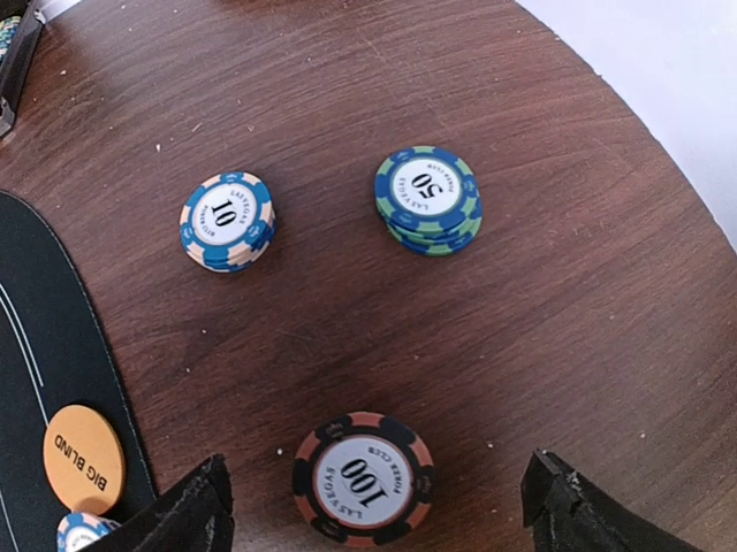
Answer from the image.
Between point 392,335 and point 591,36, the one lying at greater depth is point 591,36.
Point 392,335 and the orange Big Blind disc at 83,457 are 14 centimeters apart.
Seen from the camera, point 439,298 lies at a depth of 15 centimeters.
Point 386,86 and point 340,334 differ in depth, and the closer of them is point 340,334.
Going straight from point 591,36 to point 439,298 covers 22 centimeters.
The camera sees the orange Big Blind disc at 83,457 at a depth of 12 centimeters.
